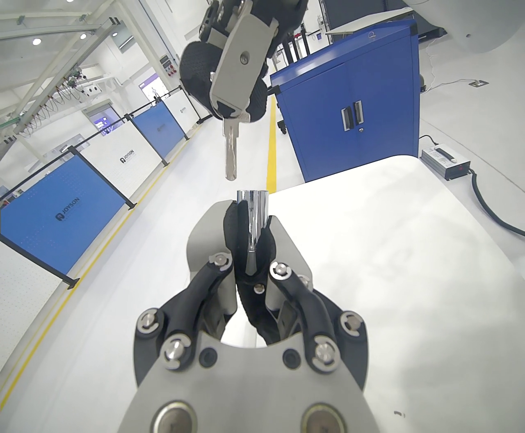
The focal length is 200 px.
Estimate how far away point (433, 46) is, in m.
2.567
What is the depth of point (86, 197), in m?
2.708
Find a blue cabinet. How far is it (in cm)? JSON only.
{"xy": [349, 107], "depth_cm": 92.0}
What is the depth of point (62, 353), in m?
1.513
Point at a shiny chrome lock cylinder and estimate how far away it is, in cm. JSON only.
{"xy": [254, 208], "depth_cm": 11.3}
